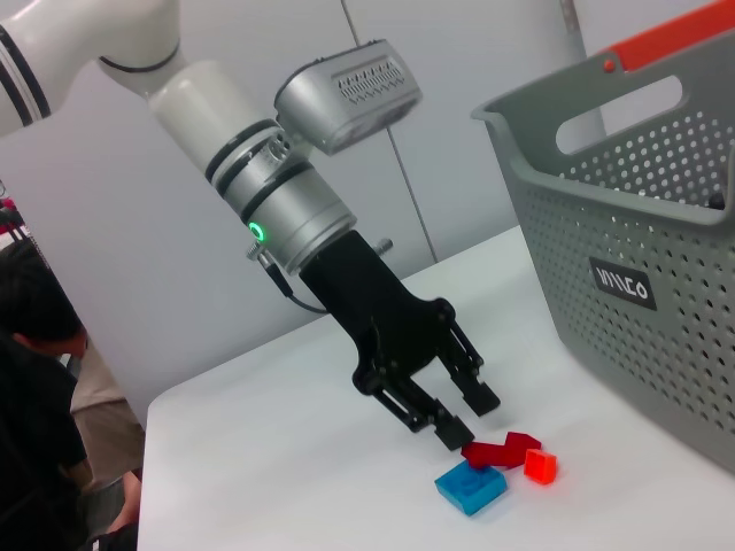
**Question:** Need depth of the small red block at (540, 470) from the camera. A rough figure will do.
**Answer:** Approximately 42 centimetres

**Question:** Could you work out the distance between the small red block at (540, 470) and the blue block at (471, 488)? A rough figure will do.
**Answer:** Approximately 4 centimetres

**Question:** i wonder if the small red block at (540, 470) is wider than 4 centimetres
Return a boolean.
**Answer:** False

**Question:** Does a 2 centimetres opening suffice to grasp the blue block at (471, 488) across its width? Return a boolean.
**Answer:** False

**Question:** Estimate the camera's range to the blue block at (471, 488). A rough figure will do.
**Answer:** Approximately 43 centimetres

